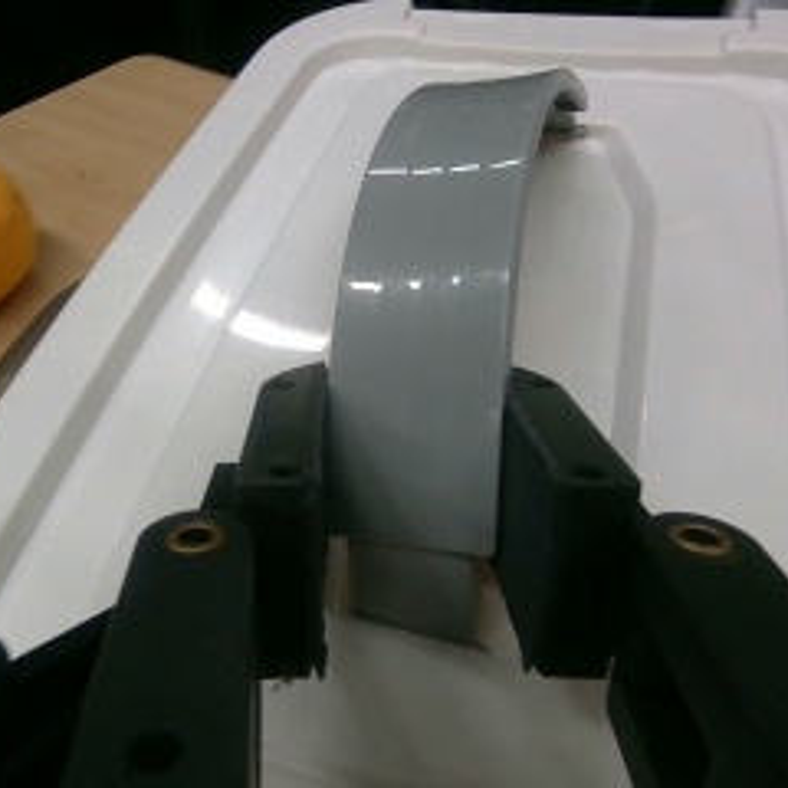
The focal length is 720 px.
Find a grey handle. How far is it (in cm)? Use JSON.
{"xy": [444, 280], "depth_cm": 9.3}
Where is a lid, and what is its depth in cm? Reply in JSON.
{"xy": [753, 329], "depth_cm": 12.8}
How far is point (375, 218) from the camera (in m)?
0.099
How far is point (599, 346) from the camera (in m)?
0.134
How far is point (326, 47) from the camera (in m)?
0.211
